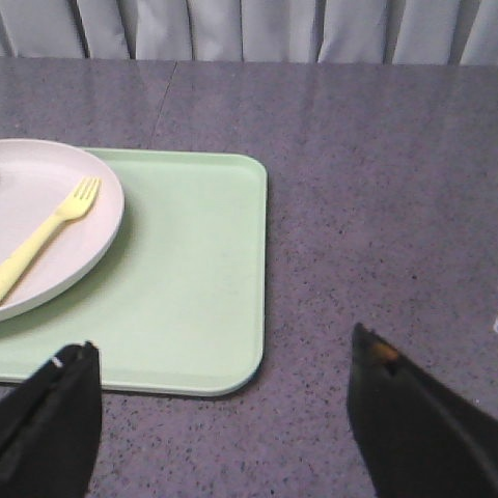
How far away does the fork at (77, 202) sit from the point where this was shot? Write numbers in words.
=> forty-five centimetres
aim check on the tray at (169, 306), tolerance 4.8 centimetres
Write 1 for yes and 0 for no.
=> 0
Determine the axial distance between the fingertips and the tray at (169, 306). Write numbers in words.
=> twenty-three centimetres
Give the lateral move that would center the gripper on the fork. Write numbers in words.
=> left by twelve centimetres
